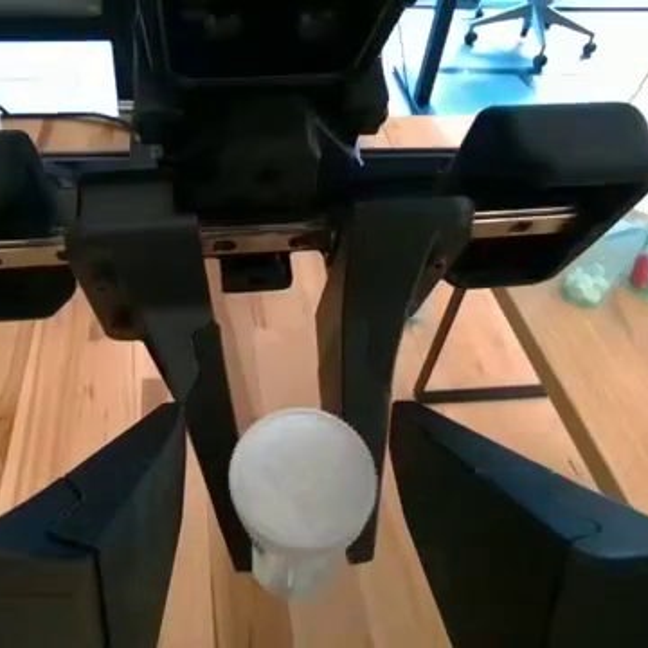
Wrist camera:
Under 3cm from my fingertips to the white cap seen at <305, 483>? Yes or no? yes
